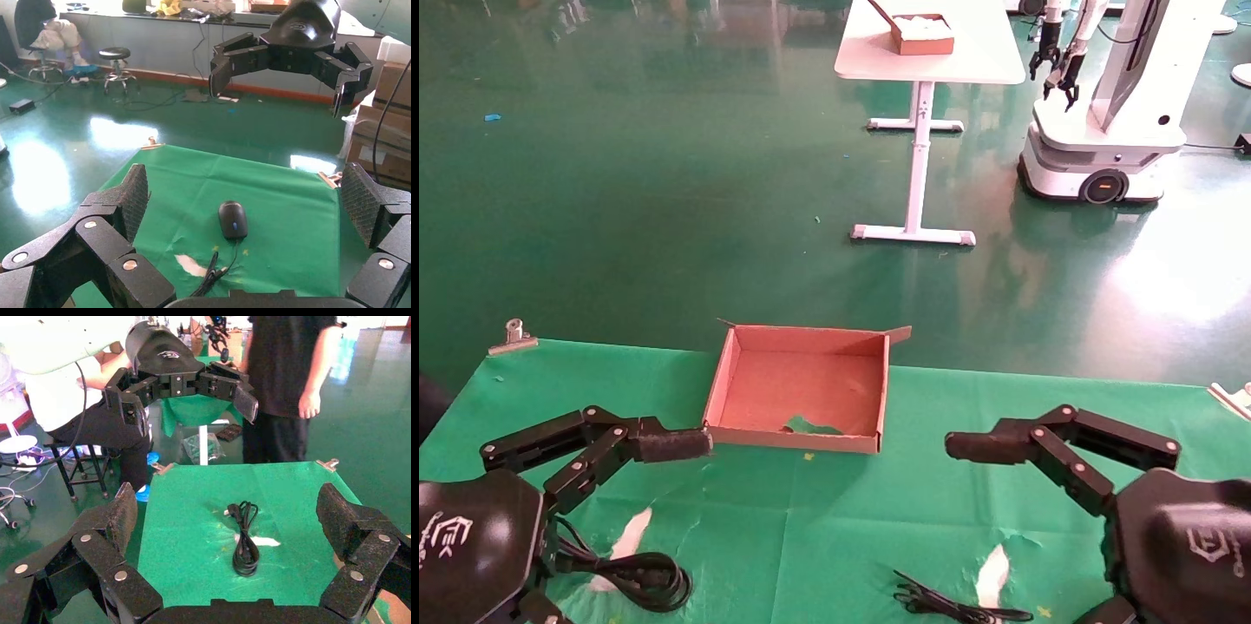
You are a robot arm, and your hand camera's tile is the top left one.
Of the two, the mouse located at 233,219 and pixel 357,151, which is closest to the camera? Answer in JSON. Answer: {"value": "mouse located at 233,219"}
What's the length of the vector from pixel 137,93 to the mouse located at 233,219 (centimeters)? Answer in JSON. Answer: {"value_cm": 326.0}
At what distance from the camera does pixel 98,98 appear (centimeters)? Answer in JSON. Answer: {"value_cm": 358.1}
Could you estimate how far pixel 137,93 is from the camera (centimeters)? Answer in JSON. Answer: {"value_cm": 368.8}
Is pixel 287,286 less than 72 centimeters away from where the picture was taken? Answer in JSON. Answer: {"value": true}
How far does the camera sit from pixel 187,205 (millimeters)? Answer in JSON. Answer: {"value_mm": 745}
